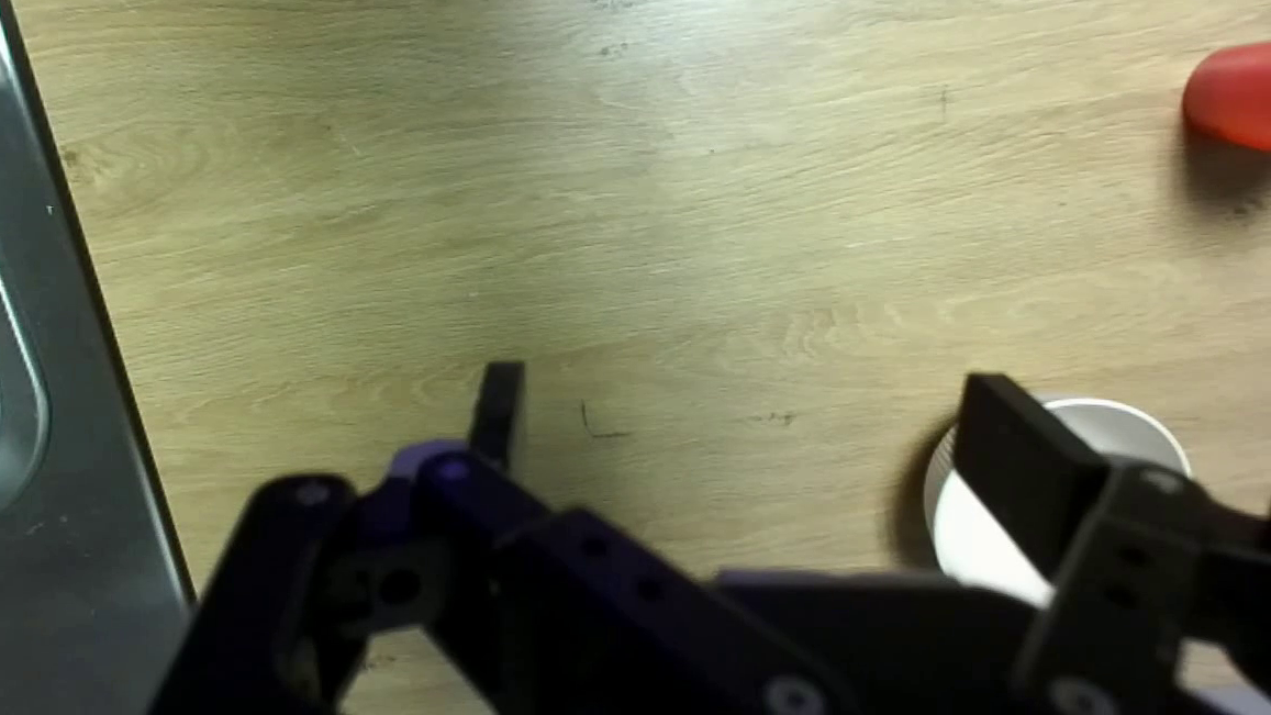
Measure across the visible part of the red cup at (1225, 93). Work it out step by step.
Actual span ≈ 5.1 cm
Edges: (1225, 48), (1225, 143)
Apparent span = 143 - 48 = 95 px
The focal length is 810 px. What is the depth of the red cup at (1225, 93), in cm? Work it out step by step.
Depth = focal length × actual span / apparent span = 810 × 5.1 / 95 = 43.5 cm
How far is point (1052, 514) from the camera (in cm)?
12.8
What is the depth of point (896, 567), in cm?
54.1
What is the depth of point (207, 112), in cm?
46.0
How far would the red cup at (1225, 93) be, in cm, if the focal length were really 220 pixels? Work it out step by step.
Depth = focal length × actual span / apparent span = 220 × 5.1 / 95 = 11.8 cm
